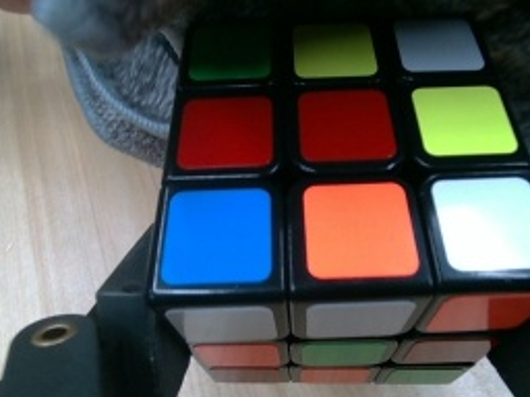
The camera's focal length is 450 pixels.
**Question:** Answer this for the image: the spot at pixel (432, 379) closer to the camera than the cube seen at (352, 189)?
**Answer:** no

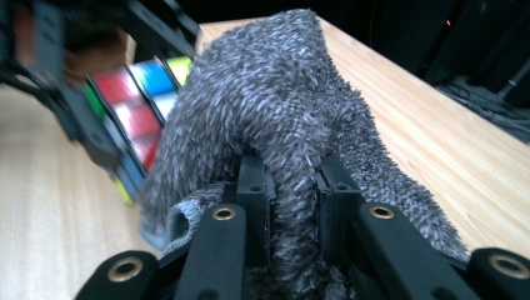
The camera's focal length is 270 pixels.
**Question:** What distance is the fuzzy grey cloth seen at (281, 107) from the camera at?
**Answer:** 9.0 centimeters

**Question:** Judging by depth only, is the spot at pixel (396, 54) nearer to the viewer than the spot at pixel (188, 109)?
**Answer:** no

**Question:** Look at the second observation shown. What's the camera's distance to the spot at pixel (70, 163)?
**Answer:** 25.8 centimeters

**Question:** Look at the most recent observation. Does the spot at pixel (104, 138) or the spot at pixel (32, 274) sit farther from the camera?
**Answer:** the spot at pixel (32, 274)

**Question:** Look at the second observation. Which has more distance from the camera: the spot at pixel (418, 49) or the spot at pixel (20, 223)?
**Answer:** the spot at pixel (418, 49)

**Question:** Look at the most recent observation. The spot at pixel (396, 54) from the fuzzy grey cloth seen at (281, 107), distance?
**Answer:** 155.6 centimeters

